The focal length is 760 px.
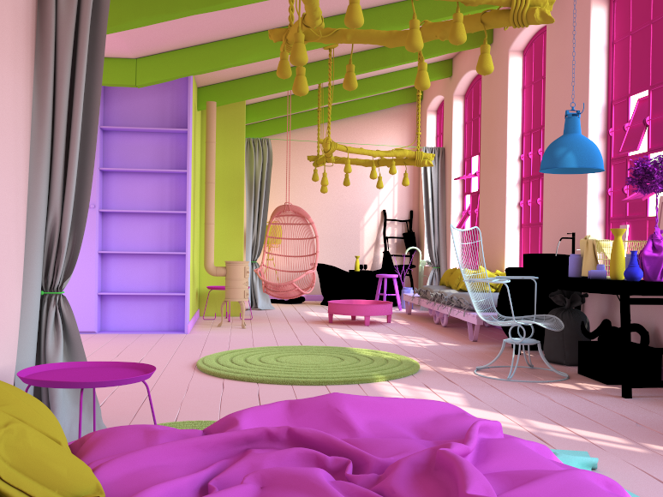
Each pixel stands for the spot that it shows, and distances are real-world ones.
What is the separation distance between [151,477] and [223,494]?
0.33 m

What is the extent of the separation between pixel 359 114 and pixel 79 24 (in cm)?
1043

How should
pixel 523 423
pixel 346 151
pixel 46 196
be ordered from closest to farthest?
pixel 46 196, pixel 523 423, pixel 346 151

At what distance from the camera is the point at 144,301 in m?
8.88

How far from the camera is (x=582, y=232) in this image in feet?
24.8

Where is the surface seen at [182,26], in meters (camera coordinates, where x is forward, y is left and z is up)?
(7.16, 1.40, 2.09)

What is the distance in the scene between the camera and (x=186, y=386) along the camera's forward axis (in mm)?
5480

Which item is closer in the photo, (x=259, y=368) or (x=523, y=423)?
(x=523, y=423)

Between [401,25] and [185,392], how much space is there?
480cm

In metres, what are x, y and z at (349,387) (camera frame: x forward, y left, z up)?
(5.54, -0.13, -1.02)

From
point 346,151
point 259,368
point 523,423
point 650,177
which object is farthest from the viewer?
point 346,151

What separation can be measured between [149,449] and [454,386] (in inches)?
149

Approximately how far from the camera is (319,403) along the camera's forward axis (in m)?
2.67

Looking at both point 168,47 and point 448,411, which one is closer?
point 448,411

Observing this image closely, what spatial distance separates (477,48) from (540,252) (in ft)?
11.6

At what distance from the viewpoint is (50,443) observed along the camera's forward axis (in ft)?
6.39

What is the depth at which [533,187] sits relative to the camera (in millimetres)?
9417

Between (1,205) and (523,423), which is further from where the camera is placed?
(523,423)

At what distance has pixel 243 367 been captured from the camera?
19.9 feet

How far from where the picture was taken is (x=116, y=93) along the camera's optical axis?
8832 millimetres

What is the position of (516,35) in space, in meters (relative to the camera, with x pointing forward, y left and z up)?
(9.47, -2.31, 2.65)

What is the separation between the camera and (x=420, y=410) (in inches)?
112

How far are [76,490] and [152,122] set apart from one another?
7.41 meters
